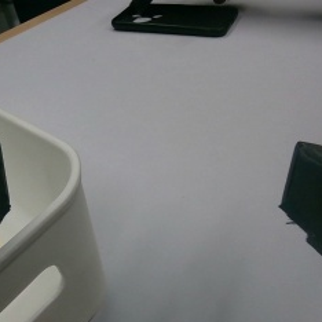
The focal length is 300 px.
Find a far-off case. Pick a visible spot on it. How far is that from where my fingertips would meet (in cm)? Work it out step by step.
Where the fingertips would meet: at (150, 170), depth ≈ 11.2 cm
Far-off case: at (176, 21), depth ≈ 41.0 cm
Forward = object depth - fingertip depth = 41.0 - 11.2 = 29.8 cm
Right of the fingertips ≈ 6.3 cm
Down from the fingertips ≈ -20.0 cm
Straight-line distance = √(forward² + right² + down²) = √(29.8² + 6.3² + (-20.0)²) = 36.4 cm
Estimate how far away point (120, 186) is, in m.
0.217
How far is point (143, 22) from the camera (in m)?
0.419
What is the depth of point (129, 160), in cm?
23.6
